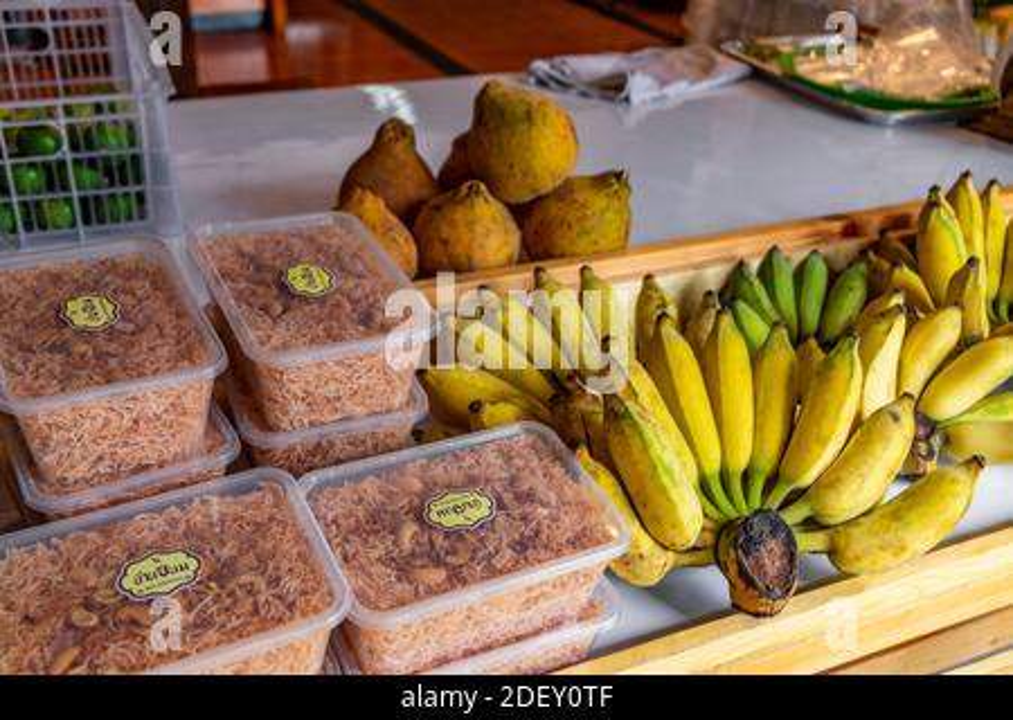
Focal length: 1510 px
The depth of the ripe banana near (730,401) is 858 millimetres.
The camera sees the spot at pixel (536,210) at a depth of 1056 millimetres.
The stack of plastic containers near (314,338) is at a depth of 787 millimetres.
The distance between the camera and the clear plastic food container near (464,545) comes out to 736 millimetres.
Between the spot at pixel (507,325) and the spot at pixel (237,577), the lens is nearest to the spot at pixel (237,577).
